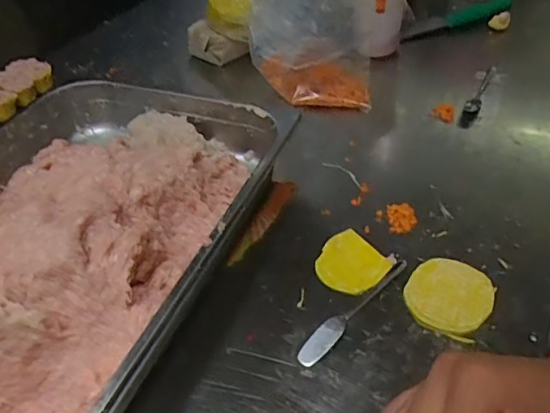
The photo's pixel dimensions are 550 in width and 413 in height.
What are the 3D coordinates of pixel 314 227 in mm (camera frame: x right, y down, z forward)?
(40, 21, 518)

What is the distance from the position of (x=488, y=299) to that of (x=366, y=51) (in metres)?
0.436

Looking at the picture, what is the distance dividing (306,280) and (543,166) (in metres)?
2.014

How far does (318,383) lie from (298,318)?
0.062 meters

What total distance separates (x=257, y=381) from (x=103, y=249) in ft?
0.519

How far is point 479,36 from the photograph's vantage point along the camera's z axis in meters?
0.816

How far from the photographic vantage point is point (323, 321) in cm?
43.2

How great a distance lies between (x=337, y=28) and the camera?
0.664m

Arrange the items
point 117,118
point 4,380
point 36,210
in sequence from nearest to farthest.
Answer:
point 4,380, point 36,210, point 117,118

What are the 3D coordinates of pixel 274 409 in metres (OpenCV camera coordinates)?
(-0.001, 0.154, 0.386)

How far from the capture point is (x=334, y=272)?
47.5 cm

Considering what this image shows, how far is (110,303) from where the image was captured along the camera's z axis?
38.0cm

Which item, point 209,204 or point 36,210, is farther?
point 209,204

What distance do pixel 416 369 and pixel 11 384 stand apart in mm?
303

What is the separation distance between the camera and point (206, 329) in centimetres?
42.9

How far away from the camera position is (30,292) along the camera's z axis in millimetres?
378

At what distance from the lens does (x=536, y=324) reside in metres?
0.422

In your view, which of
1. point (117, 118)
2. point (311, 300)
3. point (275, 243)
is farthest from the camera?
point (117, 118)

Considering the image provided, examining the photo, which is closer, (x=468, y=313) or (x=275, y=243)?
(x=468, y=313)

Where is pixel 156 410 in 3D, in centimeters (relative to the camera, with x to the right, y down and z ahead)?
(-8.9, 15.3, 38.2)

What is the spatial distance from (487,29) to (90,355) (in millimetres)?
750

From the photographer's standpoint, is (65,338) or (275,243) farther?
(275,243)

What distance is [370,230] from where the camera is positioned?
49.8cm
